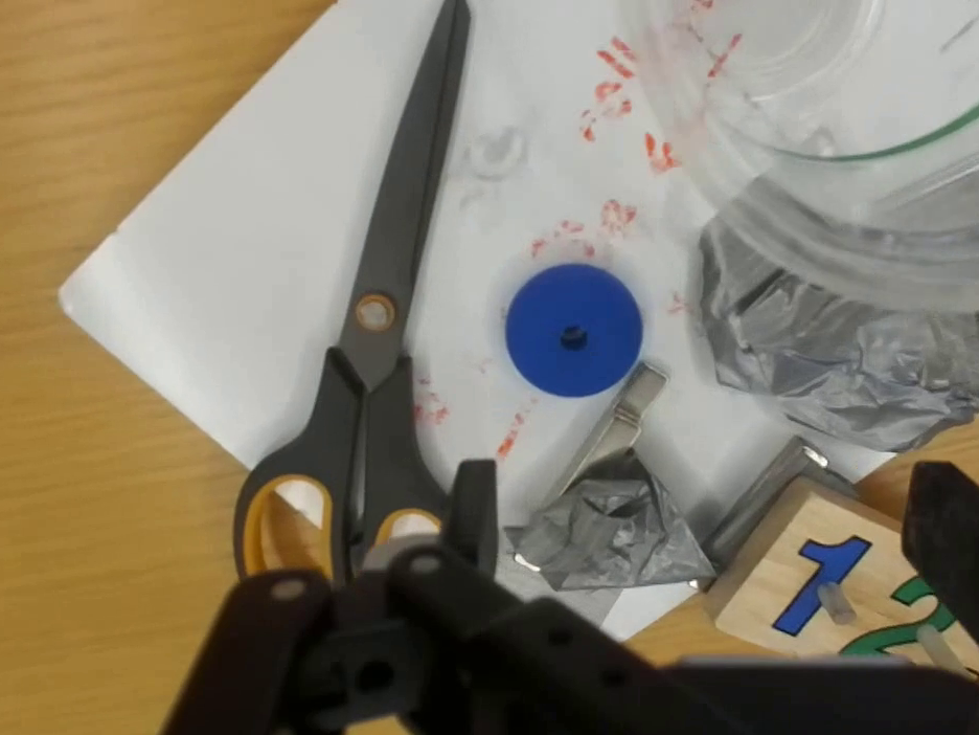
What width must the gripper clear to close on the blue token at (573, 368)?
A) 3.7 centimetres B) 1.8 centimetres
A
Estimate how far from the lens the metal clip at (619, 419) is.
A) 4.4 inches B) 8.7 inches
B
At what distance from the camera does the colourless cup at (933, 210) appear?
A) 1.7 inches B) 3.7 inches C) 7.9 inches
C
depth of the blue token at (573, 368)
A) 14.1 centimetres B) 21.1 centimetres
B
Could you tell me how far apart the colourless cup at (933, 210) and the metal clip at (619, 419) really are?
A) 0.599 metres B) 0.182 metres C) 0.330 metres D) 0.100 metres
D
